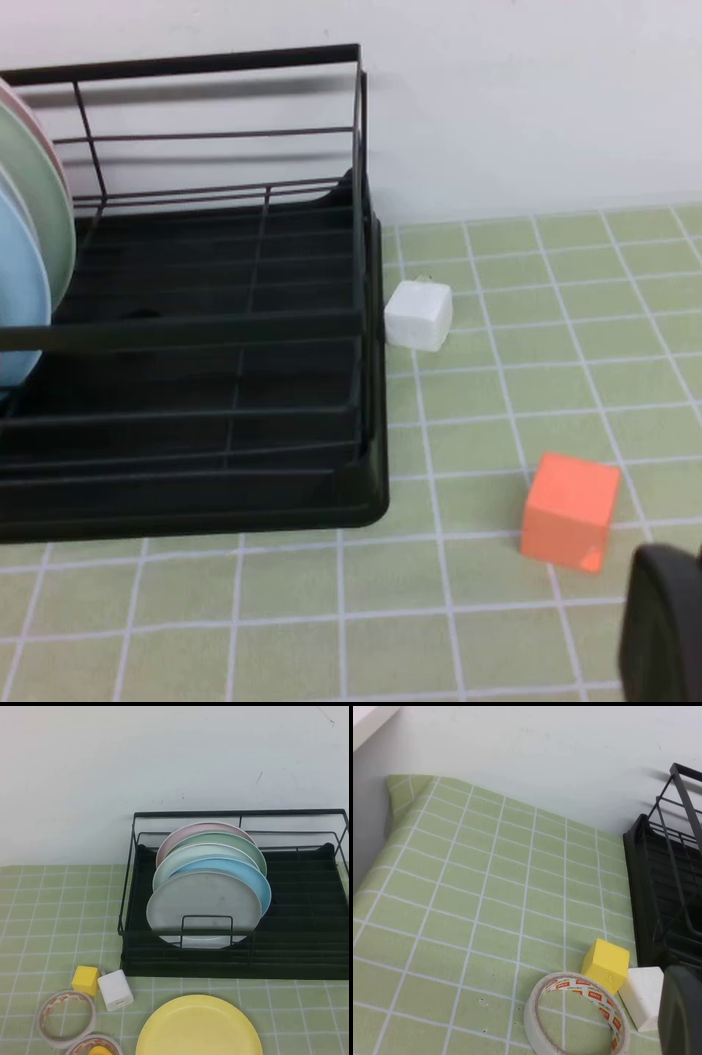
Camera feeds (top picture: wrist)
What's the minimum gripper opening that fits around the orange cube at (572,512)? (in mm) No need to be exact. Return JSON.
Answer: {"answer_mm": 39}
